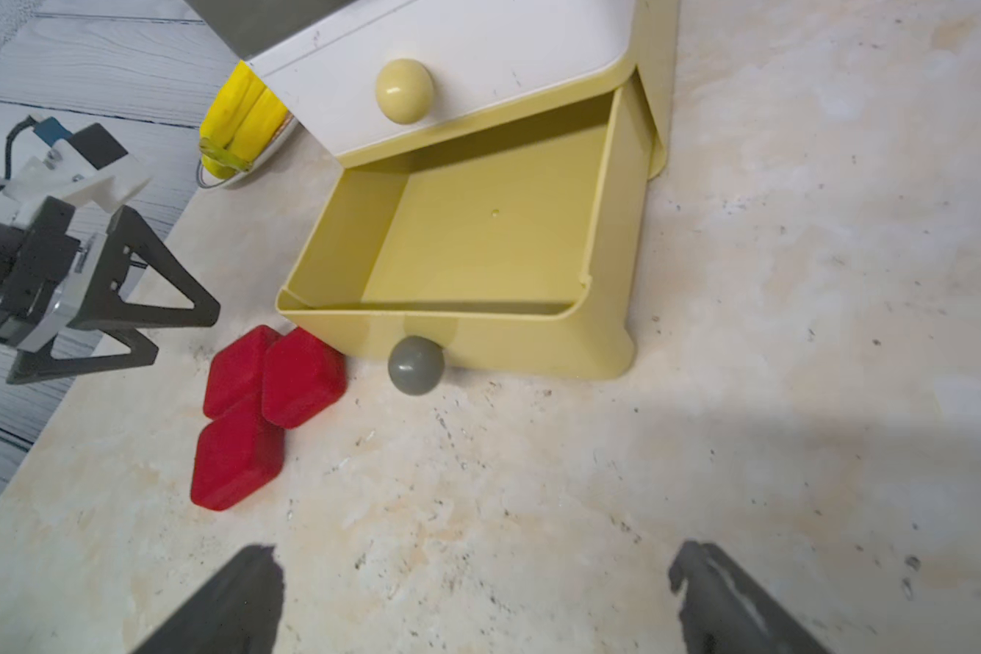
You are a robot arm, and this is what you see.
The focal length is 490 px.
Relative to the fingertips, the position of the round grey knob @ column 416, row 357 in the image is higher.
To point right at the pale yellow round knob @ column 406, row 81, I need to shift 37 millimeters left and 57 millimeters up.
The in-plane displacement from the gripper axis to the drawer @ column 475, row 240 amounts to 5 millimeters left and 36 millimeters down.
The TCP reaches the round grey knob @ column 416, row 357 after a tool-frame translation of 32 millimeters left, 54 millimeters down and 133 millimeters forward.
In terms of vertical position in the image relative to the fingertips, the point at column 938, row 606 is further down.
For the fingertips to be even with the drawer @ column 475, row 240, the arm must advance 222 millimeters.
